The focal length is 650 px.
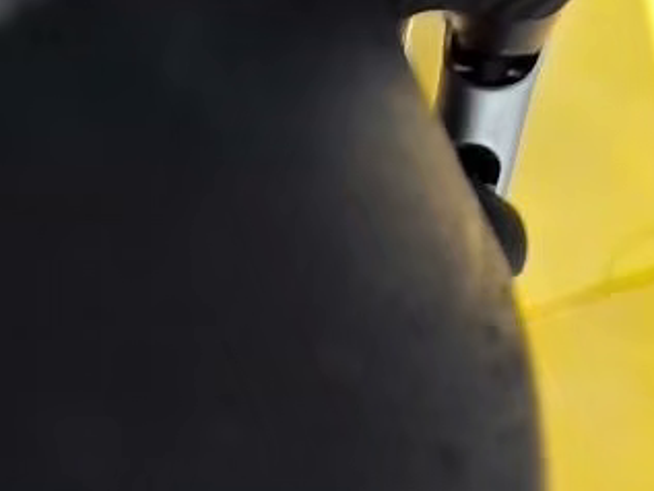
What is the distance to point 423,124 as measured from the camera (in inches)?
2.84

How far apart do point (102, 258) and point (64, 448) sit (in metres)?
0.014

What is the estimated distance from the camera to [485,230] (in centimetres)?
7.7

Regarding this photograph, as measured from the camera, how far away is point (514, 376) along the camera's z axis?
0.070 m

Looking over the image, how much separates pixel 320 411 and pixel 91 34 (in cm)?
3.5

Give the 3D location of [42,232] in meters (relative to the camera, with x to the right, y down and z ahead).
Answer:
(-0.021, -0.001, 0.047)

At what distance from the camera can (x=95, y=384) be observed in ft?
0.150

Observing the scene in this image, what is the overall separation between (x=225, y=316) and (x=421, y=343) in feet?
0.066

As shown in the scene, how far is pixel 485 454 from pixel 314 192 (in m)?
0.031

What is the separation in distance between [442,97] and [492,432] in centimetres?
6.9

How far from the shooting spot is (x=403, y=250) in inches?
2.49

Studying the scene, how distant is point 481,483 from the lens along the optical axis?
0.201 feet

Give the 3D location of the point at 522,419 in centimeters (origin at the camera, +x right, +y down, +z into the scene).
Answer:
(2.1, 1.9, 6.9)

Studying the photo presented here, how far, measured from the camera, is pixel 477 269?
71mm

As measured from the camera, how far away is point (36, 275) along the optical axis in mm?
46

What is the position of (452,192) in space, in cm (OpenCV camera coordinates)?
(1.4, -0.6, 7.3)

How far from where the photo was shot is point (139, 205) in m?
0.051

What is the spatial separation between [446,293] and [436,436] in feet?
0.047
